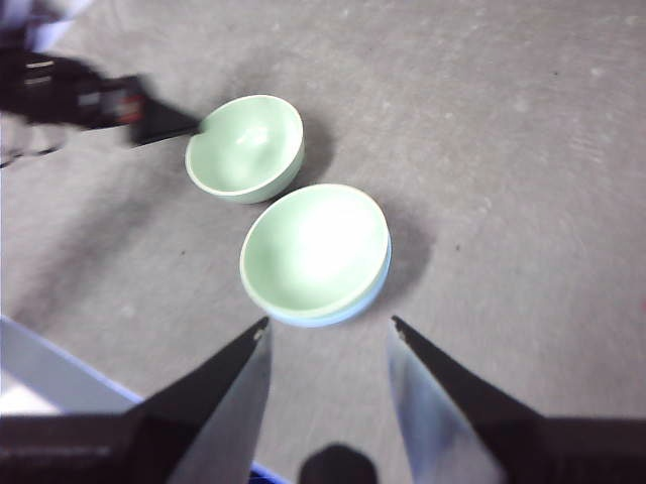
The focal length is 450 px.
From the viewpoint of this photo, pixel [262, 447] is 15.8 inches away.
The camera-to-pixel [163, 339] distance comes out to 18.7 inches.
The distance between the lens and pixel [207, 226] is 20.8 inches.
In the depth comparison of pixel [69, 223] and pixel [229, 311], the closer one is pixel [229, 311].
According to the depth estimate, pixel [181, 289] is 19.5 inches from the camera.
